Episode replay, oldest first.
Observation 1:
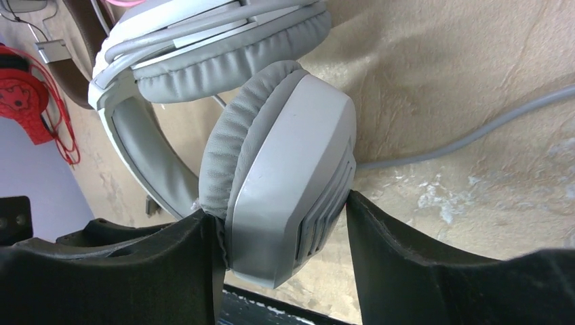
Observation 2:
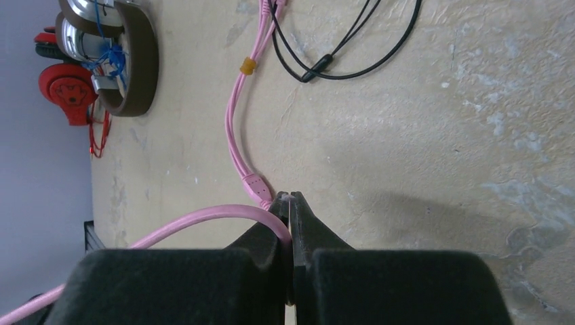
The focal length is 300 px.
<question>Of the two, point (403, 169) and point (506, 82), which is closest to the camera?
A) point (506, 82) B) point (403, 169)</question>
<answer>A</answer>
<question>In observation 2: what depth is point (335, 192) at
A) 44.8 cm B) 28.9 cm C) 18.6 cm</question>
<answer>C</answer>
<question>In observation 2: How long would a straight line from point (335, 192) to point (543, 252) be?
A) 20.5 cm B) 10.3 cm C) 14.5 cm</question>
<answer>B</answer>
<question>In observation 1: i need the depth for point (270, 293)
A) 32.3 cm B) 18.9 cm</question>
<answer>A</answer>
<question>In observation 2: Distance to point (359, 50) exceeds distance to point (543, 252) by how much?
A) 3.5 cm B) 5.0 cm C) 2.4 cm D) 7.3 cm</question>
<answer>B</answer>
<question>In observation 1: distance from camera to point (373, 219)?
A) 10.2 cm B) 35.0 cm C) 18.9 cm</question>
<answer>A</answer>
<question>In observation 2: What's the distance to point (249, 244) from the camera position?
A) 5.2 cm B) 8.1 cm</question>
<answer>B</answer>
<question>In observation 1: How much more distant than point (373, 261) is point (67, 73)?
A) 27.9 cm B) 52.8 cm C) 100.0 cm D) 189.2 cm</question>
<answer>A</answer>
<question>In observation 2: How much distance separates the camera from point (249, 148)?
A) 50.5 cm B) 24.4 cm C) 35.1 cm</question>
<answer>B</answer>
